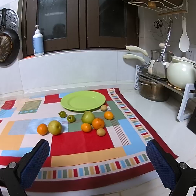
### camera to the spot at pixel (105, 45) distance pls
Approximately 69.3 cm

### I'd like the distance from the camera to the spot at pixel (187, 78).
Approximately 36.3 cm

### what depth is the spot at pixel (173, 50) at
Approximately 52.8 cm

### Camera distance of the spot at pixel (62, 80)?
Approximately 65.9 cm

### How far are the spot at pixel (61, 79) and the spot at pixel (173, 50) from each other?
Approximately 67.2 cm

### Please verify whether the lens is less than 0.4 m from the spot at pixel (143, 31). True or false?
False

